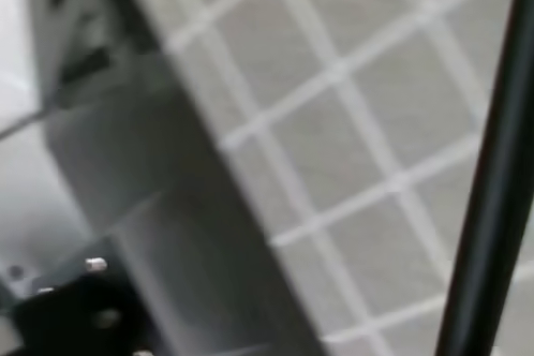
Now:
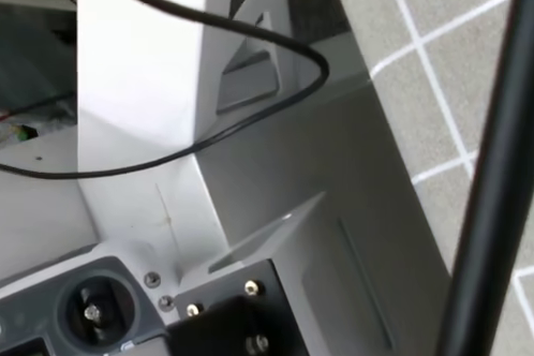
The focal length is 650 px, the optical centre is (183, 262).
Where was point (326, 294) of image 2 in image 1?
[180, 268]
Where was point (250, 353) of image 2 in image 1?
[101, 325]
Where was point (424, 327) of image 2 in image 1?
[286, 297]
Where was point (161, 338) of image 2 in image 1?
[4, 314]
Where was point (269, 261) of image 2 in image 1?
[112, 236]
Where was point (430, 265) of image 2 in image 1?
hidden
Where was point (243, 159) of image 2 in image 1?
[100, 150]
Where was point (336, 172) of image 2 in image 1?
[192, 158]
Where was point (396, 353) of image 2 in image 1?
[261, 323]
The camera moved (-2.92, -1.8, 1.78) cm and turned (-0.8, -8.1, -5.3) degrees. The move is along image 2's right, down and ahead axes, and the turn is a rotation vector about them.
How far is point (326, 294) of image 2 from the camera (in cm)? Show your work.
Match in image 1: (180, 268)
Lens distortion: small
Without the rotation = (180, 268) rotated by (0.8, 8.1, 5.3) degrees = (272, 263)
Disparity in x = 272 − 326 = -54 px
Pixels from centre = 272 − 183 = 89 px
Depth = (focal length × move right − pixels from centre × move ahead) / disparity = (650 × (-2.92) − 89 × 1.78) / (-54) = (-1898 − 158.42) / (-54) = -2056.42 / (-54) = 38.1 cm
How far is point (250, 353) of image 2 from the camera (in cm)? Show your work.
Match in image 1: (101, 325)
Lens distortion: small
Without the rotation = (101, 325) rotated by (0.8, 8.1, 5.3) degrees = (188, 312)
Disparity in x = 188 − 250 = -62 px
Pixels from centre = 188 − 183 = 5 px
Depth = (focal length × move right − pixels from centre × move ahead) / disparity = (650 × (-2.92) − 5 × 1.78) / (-62) = (-1898 − 8.9) / (-62) = -1906.9 / (-62) = 30.8 cm
